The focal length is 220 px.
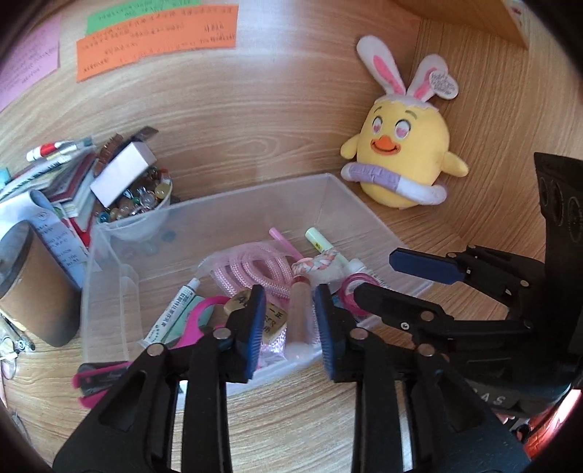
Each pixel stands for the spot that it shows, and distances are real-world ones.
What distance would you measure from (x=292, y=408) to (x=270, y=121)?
34.3cm

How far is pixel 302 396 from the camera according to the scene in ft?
0.491

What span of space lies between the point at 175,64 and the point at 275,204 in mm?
217

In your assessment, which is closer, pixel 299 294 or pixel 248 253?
pixel 299 294

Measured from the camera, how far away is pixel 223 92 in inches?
9.30

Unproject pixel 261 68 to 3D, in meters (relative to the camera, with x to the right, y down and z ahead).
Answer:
(-0.040, -0.219, 0.232)

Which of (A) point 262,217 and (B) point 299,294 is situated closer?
(B) point 299,294

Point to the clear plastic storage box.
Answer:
[350,204]

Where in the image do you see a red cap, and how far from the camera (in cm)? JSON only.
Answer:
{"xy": [301, 317], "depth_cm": 12.5}

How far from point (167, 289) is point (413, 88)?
0.432 m

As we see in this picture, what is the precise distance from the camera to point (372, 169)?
0.911ft

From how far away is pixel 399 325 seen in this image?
3.99 inches

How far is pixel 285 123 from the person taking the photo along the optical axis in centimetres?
30.6

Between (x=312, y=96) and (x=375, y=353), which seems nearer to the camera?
(x=375, y=353)

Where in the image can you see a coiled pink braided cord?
[255,269]

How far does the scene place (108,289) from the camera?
187 millimetres

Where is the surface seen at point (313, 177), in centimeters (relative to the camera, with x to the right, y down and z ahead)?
(2.4, -6.5, 23.9)

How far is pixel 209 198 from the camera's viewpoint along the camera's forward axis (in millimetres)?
194

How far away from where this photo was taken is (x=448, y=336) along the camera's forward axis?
0.245ft

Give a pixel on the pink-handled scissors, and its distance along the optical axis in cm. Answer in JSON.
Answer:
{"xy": [204, 320], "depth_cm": 13.7}

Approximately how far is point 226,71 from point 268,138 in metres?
0.122
